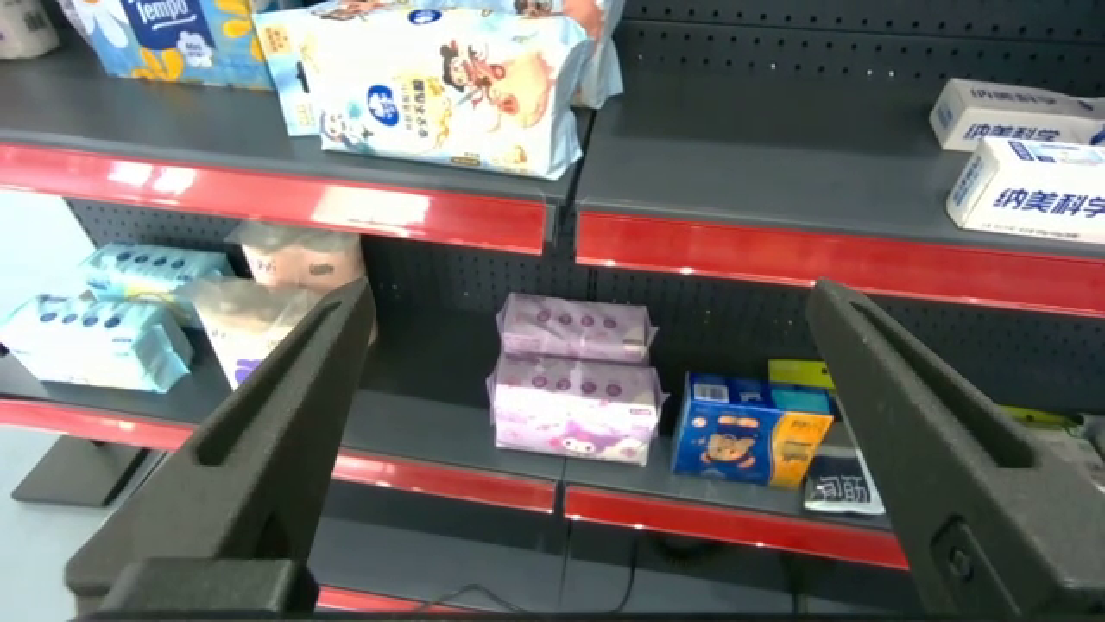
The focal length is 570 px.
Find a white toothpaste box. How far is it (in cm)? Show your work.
Pixel: (1029, 187)
Endpoints: (1024, 234), (1032, 141)
Size in pixels = sqrt((1032 - 1024)**2 + (234 - 141)**2) = 93 px
True size ~ 6.4 cm
Depth = focal length * true size / size in pixels = 570 * 6.4 / 93 = 39.2 cm
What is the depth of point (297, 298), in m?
0.64
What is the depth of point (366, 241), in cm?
86.3
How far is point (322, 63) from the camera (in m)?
0.41
